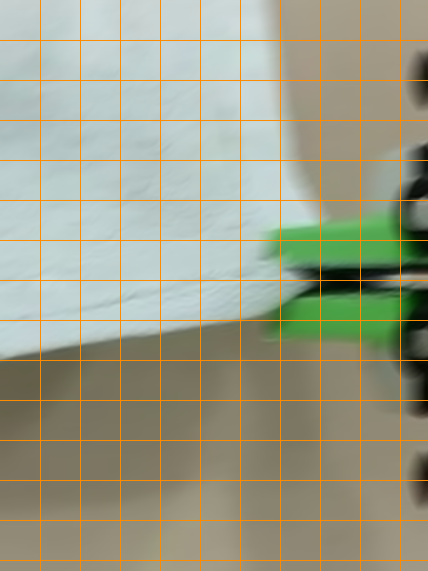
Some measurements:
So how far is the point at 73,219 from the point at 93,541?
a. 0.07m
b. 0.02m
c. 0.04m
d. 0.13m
a. 0.07m
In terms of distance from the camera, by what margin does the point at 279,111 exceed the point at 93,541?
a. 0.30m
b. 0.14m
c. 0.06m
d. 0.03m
d. 0.03m
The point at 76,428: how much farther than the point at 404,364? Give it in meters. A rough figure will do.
0.05m
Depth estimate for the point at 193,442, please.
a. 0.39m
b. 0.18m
b. 0.18m
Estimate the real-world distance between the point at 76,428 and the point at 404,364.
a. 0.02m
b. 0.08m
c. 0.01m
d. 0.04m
b. 0.08m
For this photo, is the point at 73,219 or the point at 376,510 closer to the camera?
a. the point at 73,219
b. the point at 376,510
a. the point at 73,219
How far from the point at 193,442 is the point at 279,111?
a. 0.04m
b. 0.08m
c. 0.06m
b. 0.08m
